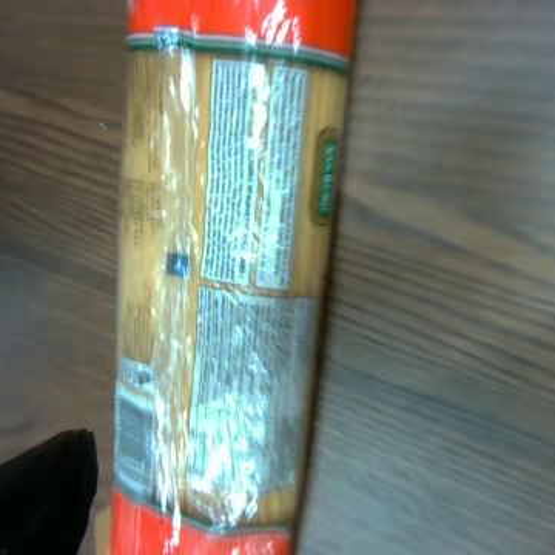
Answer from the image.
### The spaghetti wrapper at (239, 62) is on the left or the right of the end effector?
Looks like left.

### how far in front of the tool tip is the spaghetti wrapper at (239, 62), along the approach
Close to 104 millimeters.

